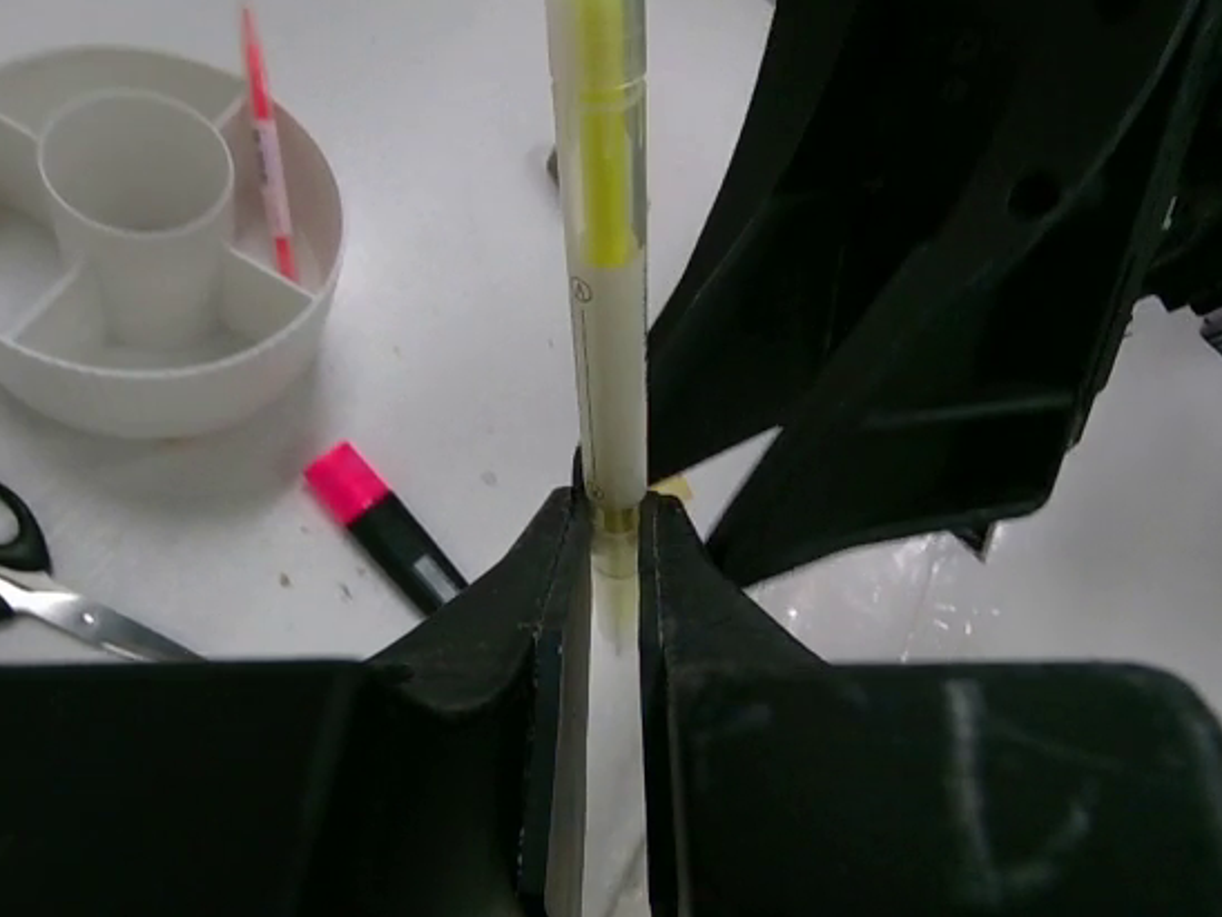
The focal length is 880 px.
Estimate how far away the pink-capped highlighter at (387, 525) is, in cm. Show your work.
Actual size ≈ 2.6 cm
Edge pixels: (363, 547), (406, 509)
Size in the image = √((406 - 363)² + (547 - 509)²) = 57 px
Depth = focal length × actual size / size in the image = 880 × 2.6 / 57 = 40.1 cm
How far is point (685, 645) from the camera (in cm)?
8.2
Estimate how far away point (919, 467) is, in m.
0.16
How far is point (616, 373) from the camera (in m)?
0.12
